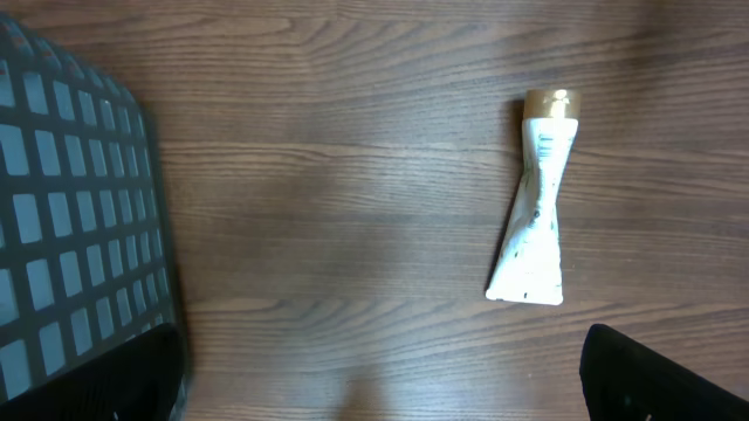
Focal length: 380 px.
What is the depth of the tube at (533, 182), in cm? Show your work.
Real size ≈ 20.5 cm
Edges: (523, 302), (542, 90)
Apparent size = √((542 − 523)² + (302 − 90)²) = 213 px
Distance = focal length × real size ÷ apparent size = 380 × 20.5 ÷ 213 = 36.6 cm
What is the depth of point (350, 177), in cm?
39.1
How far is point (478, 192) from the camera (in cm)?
39.2
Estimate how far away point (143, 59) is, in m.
0.380
